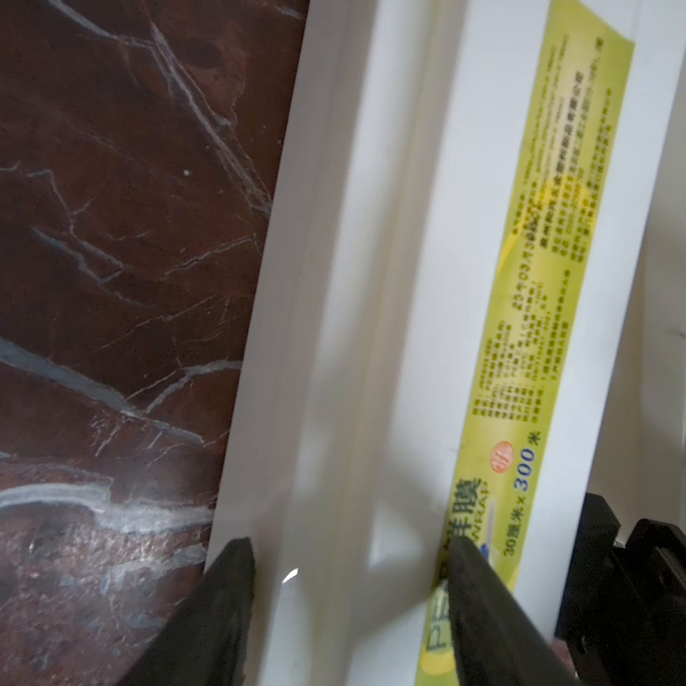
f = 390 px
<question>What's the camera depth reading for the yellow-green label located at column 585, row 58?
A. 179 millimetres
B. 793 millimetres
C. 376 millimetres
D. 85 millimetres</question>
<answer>D</answer>
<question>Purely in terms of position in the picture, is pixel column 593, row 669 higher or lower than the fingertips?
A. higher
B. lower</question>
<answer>B</answer>
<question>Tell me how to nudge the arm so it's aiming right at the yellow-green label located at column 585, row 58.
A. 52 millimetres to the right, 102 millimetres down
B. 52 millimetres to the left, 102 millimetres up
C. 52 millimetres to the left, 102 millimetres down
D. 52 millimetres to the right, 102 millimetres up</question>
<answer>D</answer>
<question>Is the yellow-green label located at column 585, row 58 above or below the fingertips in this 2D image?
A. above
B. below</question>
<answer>A</answer>
